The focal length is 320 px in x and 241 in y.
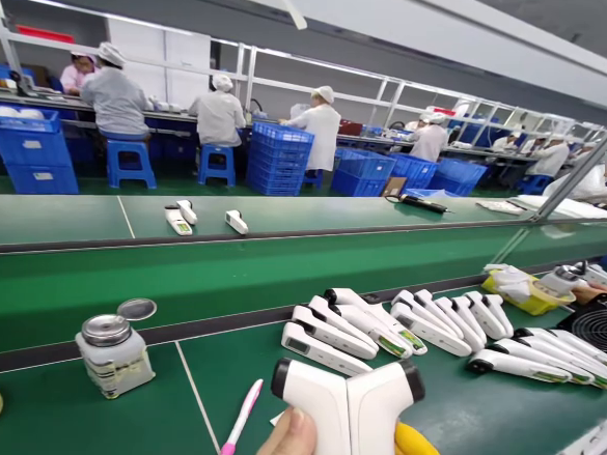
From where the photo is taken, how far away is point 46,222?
702 millimetres

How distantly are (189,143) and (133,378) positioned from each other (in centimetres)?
410.4

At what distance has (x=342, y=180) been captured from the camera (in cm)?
421.9

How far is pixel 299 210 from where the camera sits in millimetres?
1163

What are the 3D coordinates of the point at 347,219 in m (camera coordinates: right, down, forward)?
(0.154, -0.032, 1.205)

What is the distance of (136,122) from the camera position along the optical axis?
2.901m

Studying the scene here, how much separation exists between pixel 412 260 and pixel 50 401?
123.5 cm

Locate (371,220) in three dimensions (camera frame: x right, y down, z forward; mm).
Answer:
(246, -26, 1233)

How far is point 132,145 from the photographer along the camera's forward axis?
2815mm

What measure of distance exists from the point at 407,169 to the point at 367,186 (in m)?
0.613

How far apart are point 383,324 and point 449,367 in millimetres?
131

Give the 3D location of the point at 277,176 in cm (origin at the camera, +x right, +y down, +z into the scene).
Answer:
(-25.8, -63.5, 346.0)

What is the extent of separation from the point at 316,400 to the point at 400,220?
122.0 centimetres

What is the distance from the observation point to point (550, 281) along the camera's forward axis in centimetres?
64.7

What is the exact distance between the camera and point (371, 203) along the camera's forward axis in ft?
4.625

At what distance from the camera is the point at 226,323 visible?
44.3 centimetres

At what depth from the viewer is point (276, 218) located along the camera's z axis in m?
1.056

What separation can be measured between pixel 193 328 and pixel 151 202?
0.710 m
